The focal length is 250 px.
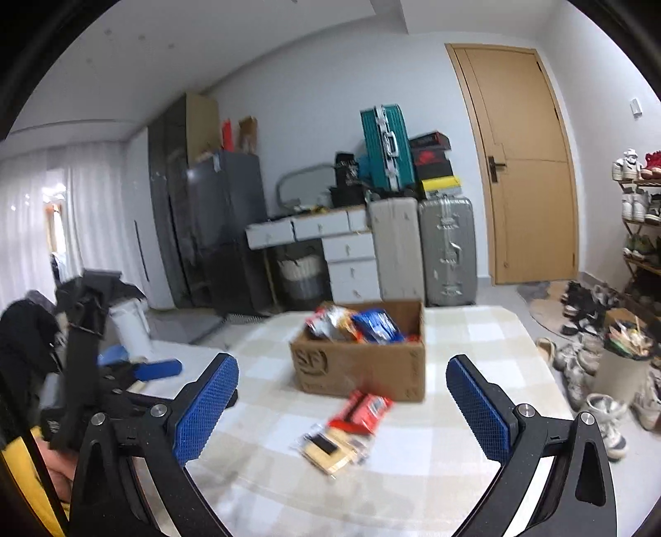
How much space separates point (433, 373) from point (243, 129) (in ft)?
9.683

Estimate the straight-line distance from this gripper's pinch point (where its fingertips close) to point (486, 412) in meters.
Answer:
0.078

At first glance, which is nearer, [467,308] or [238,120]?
[467,308]

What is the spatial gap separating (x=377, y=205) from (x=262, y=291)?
1376 millimetres

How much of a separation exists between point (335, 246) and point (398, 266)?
0.491m

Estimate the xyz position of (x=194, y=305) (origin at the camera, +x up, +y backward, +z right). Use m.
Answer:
(-0.240, -2.733, -1.818)

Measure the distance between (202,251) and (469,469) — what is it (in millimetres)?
2755

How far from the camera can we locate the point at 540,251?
1839 mm

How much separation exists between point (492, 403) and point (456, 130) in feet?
7.948

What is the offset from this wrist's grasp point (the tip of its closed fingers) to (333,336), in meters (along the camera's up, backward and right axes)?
(-0.053, -0.313, -0.017)

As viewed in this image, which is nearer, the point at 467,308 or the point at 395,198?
the point at 467,308

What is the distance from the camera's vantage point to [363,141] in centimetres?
204.8

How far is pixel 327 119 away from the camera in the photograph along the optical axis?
2.076 m

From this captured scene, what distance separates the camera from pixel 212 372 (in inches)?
3.34

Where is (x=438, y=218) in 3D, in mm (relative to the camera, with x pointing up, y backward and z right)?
(450, -1573, 641)

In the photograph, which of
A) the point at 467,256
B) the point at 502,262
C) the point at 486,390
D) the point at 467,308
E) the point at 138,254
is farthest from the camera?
the point at 138,254

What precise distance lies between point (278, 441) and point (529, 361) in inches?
18.65

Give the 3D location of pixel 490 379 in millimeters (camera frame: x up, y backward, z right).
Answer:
(-164, -368, 261)

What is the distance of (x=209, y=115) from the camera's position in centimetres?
226.4

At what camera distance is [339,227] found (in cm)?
184.1

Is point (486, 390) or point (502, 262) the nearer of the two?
point (486, 390)

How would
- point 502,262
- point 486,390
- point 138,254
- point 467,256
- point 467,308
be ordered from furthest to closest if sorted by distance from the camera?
1. point 138,254
2. point 502,262
3. point 467,256
4. point 467,308
5. point 486,390

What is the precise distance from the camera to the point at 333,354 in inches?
14.91

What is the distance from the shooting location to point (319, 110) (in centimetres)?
206.6

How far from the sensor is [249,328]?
2136 mm

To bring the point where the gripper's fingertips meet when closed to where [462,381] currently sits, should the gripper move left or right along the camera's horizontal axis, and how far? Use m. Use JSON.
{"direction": "right", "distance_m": 0.048}

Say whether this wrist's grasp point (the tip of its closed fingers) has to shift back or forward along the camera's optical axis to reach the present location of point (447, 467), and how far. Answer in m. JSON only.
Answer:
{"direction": "forward", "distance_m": 0.102}
